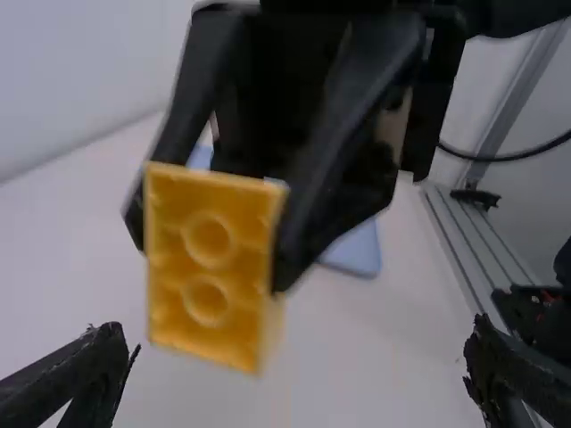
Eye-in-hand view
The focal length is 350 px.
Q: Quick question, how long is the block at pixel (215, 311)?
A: around 1.7 inches
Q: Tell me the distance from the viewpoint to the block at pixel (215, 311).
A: It's 3.0 inches away.
